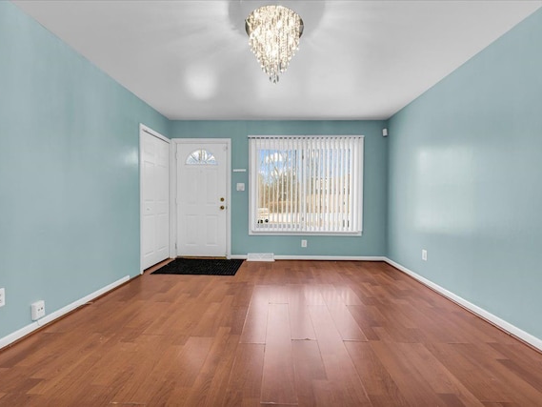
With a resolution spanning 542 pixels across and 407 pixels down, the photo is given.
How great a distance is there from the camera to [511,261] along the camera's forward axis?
2.23m

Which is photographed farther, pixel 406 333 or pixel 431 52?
pixel 431 52

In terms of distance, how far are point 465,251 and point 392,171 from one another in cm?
213

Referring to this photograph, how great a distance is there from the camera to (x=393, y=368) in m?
1.74

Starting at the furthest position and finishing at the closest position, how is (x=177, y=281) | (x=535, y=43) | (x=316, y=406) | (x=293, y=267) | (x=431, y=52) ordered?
1. (x=293, y=267)
2. (x=177, y=281)
3. (x=431, y=52)
4. (x=535, y=43)
5. (x=316, y=406)

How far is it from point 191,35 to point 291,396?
108 inches

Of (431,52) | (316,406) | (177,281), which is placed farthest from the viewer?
(177,281)

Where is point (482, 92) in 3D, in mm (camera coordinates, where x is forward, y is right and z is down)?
(2579, 1960, -1023)

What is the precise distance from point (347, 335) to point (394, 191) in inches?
121

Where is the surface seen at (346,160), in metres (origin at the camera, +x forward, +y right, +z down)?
(4.93, 1.32, -0.75)

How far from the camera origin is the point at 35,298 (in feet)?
7.43

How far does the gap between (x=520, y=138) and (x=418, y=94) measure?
1.82 m

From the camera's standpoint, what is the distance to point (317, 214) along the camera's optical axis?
496 centimetres

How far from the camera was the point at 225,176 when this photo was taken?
5.01m

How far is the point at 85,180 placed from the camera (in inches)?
112

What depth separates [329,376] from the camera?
1.66 meters

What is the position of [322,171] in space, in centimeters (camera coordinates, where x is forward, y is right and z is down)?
(495, 91, -57)

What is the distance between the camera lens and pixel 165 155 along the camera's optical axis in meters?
4.85

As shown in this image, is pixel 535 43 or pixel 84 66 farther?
pixel 84 66

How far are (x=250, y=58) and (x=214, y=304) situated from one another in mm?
2477

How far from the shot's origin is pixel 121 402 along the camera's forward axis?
1.44 metres

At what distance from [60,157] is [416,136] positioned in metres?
4.12

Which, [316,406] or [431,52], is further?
[431,52]
